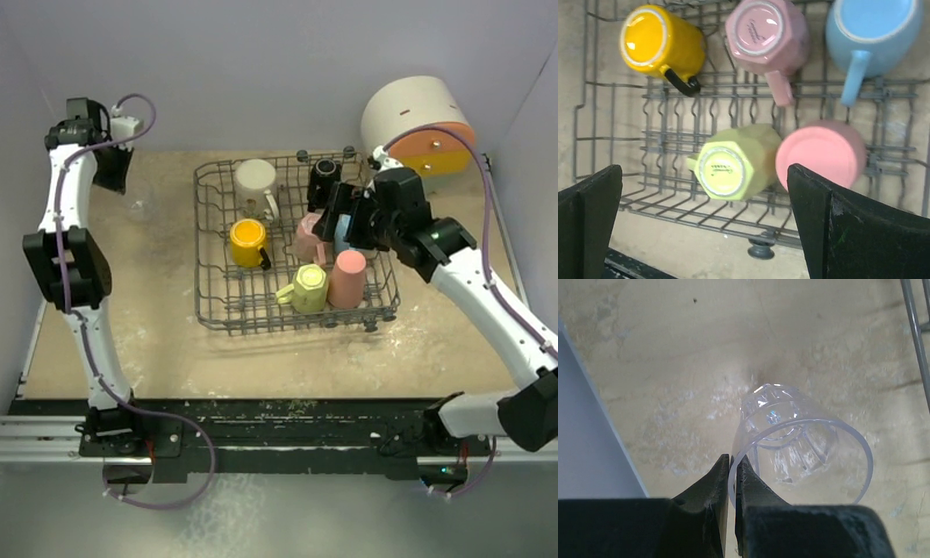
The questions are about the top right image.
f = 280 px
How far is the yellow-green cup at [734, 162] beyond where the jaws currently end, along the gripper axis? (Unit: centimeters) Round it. About 7 centimeters.
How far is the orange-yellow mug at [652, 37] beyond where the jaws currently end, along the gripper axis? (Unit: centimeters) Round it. About 23 centimeters.
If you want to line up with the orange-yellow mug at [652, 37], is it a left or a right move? Confirmed: left.
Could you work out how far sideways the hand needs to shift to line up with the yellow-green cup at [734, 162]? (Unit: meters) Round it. Approximately 0.03 meters to the right.
